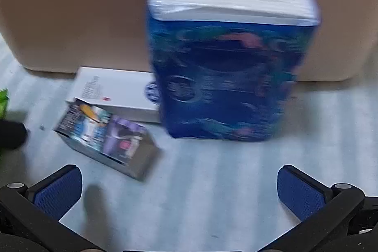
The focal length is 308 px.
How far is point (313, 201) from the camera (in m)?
0.100
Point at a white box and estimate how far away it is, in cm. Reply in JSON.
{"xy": [115, 96], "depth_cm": 18.3}
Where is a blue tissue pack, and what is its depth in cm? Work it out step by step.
Position in the image: (226, 52)
Edge pixels: (149, 49), (305, 57)
Span in the image = sqrt((305 - 149)^2 + (57 - 49)^2) = 156 px
Physical span ≈ 6.8 cm
Depth = focal length * physical span / span in the image = 308 * 6.8 / 156 = 13.4 cm
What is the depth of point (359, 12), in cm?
14.4
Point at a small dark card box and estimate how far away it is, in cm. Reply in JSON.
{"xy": [107, 137], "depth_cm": 15.6}
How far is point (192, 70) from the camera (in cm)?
13.5
